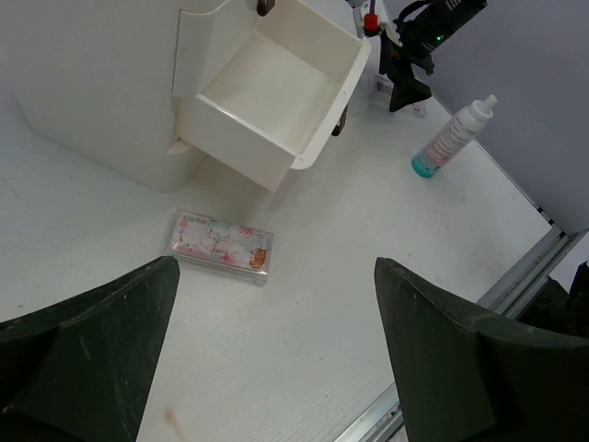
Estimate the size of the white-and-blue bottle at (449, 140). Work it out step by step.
Actual span ≈ 15.5 cm
Opposite edges: (418, 173), (494, 96)
Span in pixels = √((494 - 418)² + (173 - 96)²) = 108 px
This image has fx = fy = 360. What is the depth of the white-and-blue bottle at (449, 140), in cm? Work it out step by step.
Distance = focal length × actual span / span in pixels = 360 × 15.5 / 108 = 51.7 cm
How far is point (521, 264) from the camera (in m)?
0.58
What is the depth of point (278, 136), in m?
0.42
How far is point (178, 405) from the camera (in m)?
0.33
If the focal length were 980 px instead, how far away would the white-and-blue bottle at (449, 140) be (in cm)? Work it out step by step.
Distance = focal length × actual span / span in pixels = 980 × 15.5 / 108 = 140.6 cm
